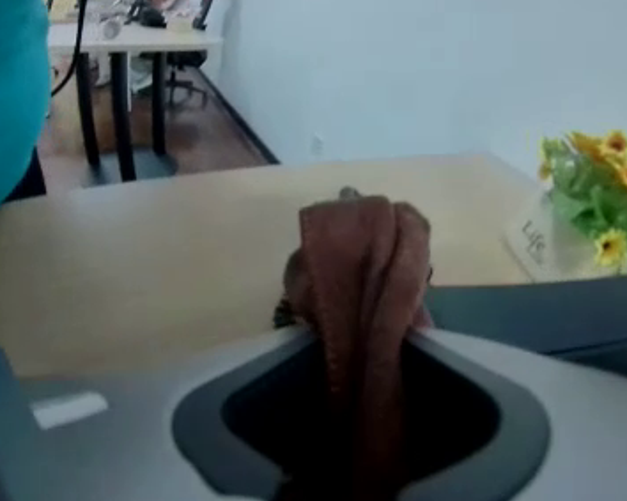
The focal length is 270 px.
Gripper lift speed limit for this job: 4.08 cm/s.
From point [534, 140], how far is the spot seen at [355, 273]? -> 69.8 cm.
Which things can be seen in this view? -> There is a brown folded material, a light wooden table, yellow flowers in a white holder, a white desk with dark legs, a dark office chair and a pale wall.
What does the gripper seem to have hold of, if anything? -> It seems to be holding a folded piece of brown, cloth-like material.
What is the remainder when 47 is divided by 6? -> The remainder is 5.
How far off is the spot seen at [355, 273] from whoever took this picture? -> 9.9 cm.
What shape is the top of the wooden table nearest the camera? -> It looks like a flat rectangle with straight edges.
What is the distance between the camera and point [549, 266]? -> 20.7 cm.
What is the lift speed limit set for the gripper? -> The lift speed limit is 4.08 cm/s.
